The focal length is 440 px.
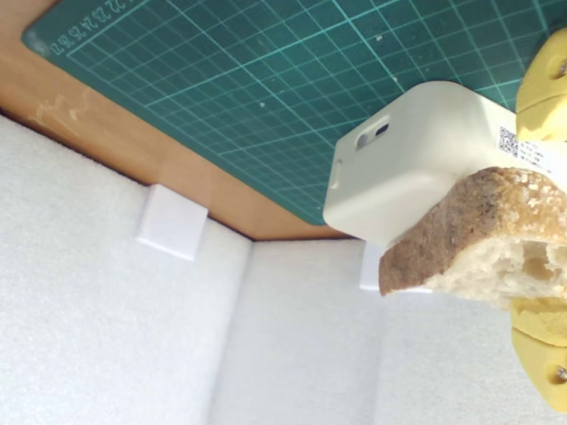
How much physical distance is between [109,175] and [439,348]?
0.362 m

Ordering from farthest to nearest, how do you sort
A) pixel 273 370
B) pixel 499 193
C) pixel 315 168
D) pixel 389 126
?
1. pixel 273 370
2. pixel 315 168
3. pixel 389 126
4. pixel 499 193

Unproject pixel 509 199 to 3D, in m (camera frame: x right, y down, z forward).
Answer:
(0.093, -0.005, 0.181)

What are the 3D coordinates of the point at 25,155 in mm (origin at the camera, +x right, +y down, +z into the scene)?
(-232, -51, 393)

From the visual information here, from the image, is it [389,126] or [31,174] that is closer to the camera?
[389,126]

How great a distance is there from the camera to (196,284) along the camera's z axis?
52.6cm

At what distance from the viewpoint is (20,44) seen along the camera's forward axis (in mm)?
291

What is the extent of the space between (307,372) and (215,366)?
137mm

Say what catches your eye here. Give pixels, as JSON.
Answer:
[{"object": "bread", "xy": [485, 236]}]

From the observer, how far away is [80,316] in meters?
0.421

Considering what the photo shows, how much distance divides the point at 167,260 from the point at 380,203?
315mm

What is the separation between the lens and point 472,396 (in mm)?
358

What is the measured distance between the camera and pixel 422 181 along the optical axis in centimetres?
22.1

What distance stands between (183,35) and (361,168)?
12.7 centimetres

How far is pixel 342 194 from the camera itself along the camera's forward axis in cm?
27.8

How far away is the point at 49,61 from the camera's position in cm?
29.5

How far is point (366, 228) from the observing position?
0.958ft

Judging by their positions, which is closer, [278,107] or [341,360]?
[278,107]
